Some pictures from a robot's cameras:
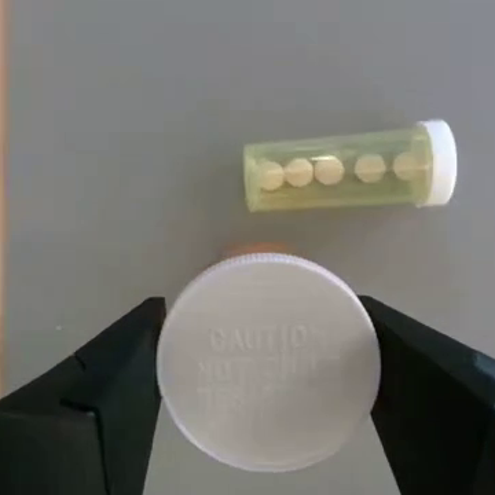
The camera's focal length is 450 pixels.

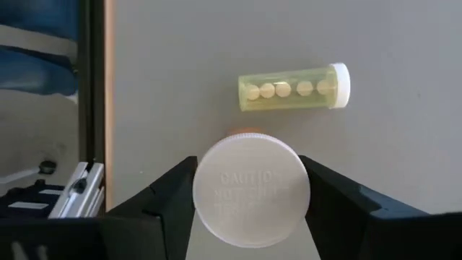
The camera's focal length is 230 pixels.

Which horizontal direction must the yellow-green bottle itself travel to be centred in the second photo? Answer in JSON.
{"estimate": "left"}
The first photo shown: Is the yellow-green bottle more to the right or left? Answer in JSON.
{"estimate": "right"}
